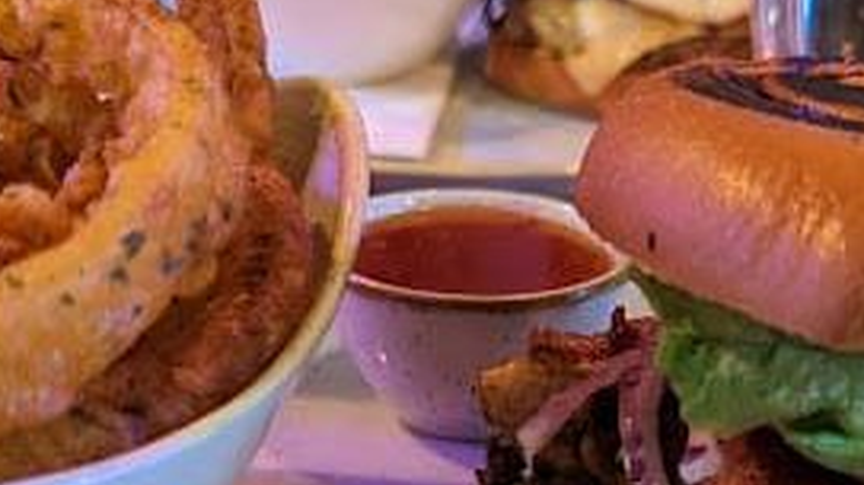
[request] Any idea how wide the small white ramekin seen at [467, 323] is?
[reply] 5.2cm
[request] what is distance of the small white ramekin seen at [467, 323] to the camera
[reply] 39.8cm
